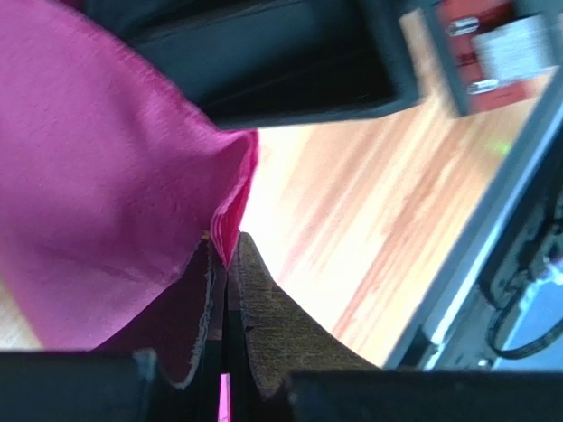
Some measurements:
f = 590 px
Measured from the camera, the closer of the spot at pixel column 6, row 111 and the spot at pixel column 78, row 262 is the spot at pixel column 6, row 111.
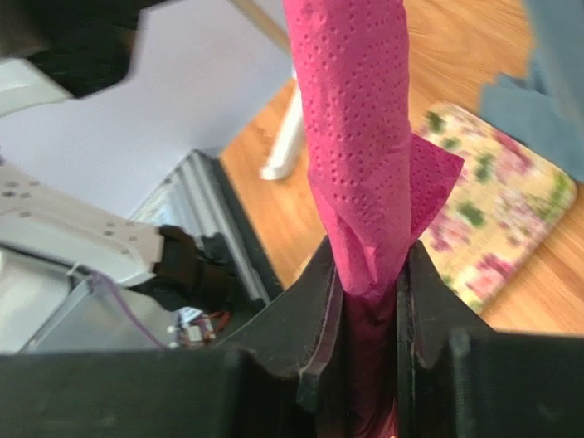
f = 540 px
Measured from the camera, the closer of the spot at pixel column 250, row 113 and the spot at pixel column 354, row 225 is the spot at pixel column 354, row 225.
